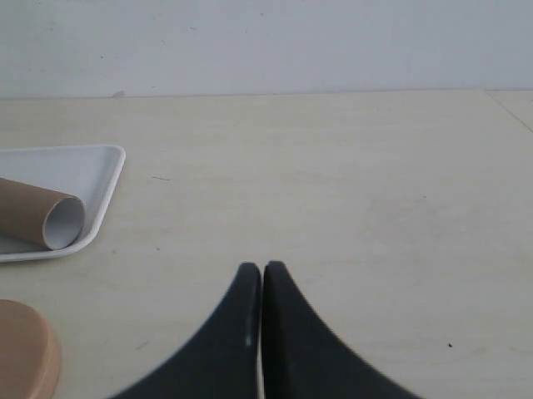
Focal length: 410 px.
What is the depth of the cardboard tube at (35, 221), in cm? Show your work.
Actual size ≈ 4.9 cm
Edges: (31, 242), (44, 188)
Apparent size = √((44 - 31)² + (242 - 188)²) = 56 px
Depth = focal length · actual size / apparent size = 410 · 4.9 / 56 = 35.9 cm
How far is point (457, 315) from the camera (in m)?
0.314
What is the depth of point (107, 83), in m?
0.656
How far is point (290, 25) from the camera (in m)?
0.604
